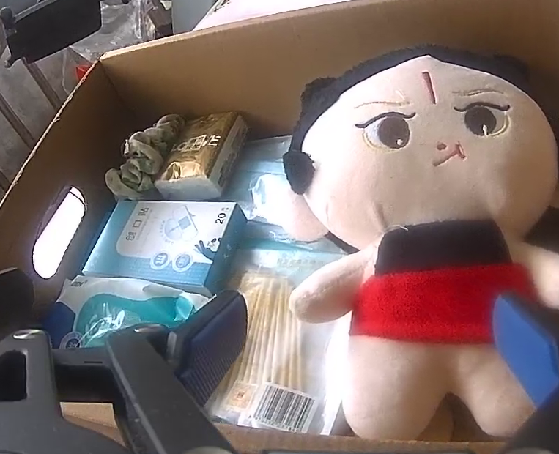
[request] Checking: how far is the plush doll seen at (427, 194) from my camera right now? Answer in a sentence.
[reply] The camera is 301 mm from the plush doll seen at (427, 194).
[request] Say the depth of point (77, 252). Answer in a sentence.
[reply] I'd estimate 502 mm.
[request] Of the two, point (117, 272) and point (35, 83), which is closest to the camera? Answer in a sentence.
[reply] The nearer one is point (117, 272).
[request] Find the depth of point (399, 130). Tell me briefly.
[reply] Roughly 311 mm from the viewpoint.
